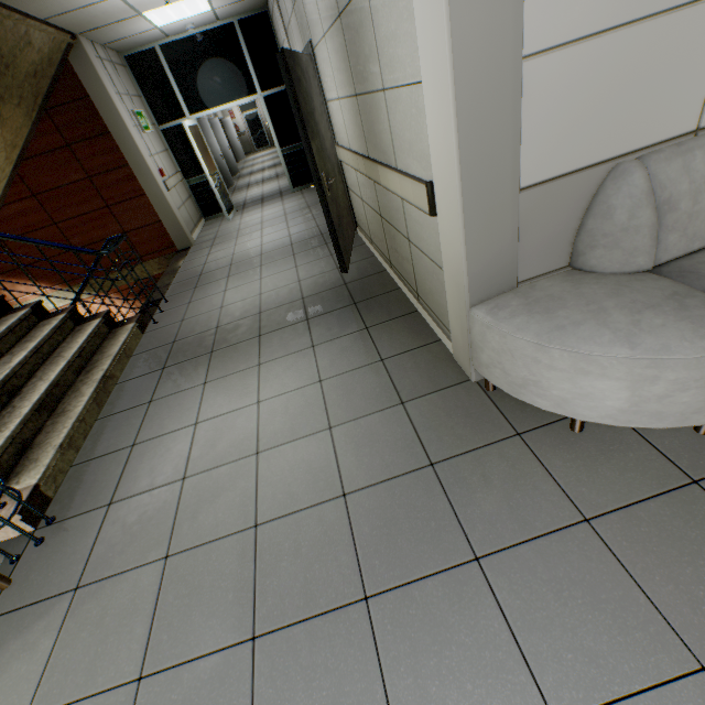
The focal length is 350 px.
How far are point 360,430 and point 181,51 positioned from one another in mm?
8722

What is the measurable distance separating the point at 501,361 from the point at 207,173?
7.72 meters

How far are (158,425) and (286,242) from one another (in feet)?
12.3

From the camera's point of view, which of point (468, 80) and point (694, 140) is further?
point (694, 140)

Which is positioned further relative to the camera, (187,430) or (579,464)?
(187,430)

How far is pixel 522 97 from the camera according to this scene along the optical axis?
4.82ft

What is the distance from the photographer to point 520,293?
1.86 m

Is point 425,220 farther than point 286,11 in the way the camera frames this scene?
No

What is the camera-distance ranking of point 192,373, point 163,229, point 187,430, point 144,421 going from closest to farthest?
point 187,430, point 144,421, point 192,373, point 163,229

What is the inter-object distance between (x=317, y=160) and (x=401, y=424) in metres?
2.74

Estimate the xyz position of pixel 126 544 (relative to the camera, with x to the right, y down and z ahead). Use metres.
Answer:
(-1.29, 1.09, 2.01)

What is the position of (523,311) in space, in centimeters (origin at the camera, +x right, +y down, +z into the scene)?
(84, -20, 174)

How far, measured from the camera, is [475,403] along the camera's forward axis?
2156 millimetres

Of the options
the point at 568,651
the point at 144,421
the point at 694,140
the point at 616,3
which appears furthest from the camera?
the point at 144,421

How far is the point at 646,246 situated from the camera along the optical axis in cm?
168

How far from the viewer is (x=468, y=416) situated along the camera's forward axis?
6.86ft

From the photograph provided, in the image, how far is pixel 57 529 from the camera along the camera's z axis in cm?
223

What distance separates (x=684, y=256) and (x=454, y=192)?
3.99 feet

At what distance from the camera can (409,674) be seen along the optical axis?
1.27 metres

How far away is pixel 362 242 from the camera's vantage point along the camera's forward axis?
4797mm

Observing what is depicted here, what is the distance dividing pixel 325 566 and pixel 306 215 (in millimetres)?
6265

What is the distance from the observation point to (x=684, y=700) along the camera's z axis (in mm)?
1069

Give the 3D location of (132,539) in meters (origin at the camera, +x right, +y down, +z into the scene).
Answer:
(-1.26, 1.07, 2.03)
